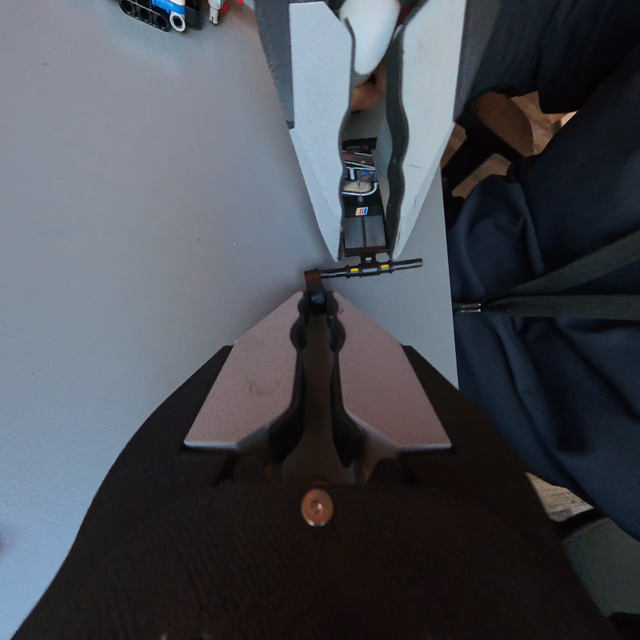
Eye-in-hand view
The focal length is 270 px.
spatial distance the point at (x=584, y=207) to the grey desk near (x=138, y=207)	11 inches
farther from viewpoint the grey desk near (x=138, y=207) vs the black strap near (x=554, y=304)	The black strap
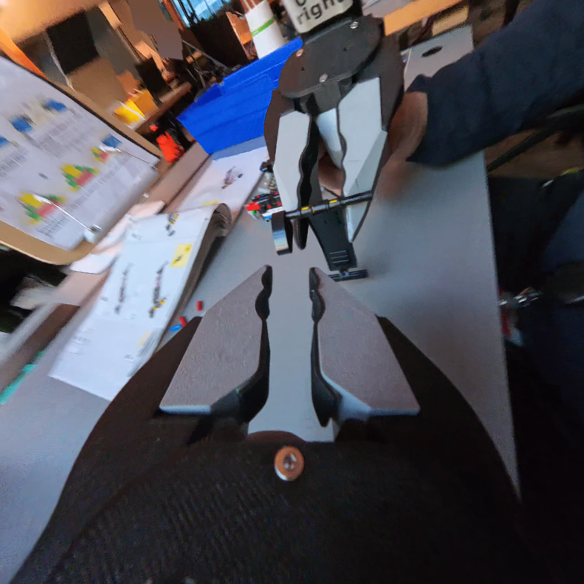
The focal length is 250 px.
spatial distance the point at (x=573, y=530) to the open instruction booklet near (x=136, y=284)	20 inches
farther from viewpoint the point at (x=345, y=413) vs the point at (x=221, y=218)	The point at (x=221, y=218)
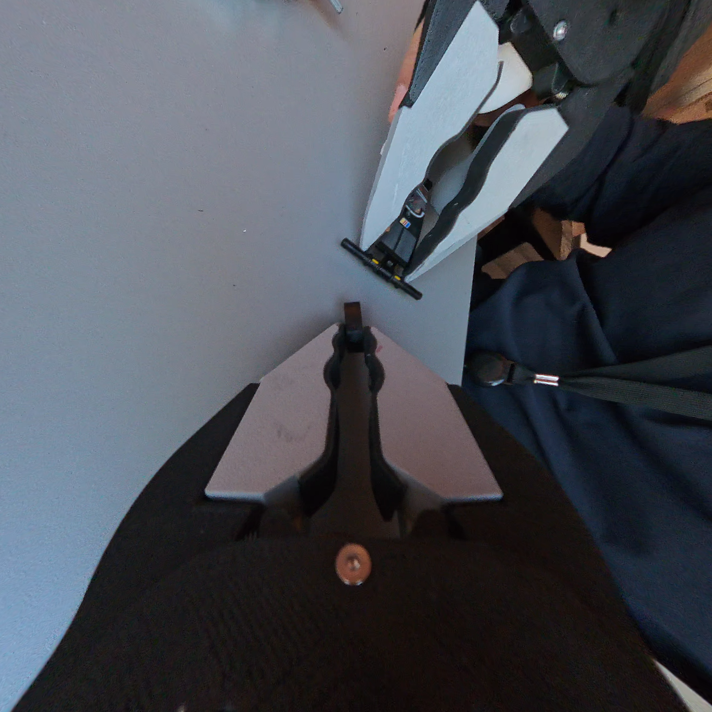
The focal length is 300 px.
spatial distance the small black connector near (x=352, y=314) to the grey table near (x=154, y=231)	3 inches
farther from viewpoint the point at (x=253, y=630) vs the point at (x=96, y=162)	The point at (x=96, y=162)
